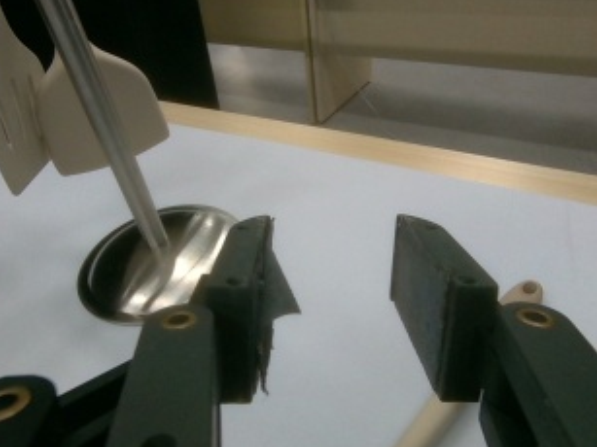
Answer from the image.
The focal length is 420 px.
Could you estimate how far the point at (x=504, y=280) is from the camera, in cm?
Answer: The point at (x=504, y=280) is at a depth of 31.7 cm.
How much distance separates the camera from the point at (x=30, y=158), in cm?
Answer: The camera is separated from the point at (x=30, y=158) by 31.0 cm.
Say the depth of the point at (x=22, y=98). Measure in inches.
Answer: Relative to the camera, the point at (x=22, y=98) sits at a depth of 11.4 in.
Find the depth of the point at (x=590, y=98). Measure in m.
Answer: From where the picture was taken, the point at (x=590, y=98) is about 1.992 m away.
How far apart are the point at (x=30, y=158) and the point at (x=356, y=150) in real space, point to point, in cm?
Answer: Measured point to point, the point at (x=30, y=158) and the point at (x=356, y=150) are 34.2 cm apart.
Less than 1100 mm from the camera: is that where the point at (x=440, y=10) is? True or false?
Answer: false
